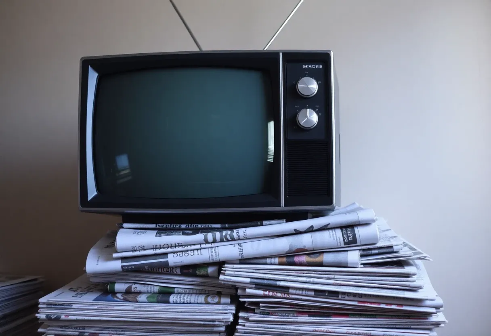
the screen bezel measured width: 317 mm
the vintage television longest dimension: 413 mm
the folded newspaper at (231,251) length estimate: 435 mm
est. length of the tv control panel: 117 mm
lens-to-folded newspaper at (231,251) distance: 673 mm
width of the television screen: 288 mm
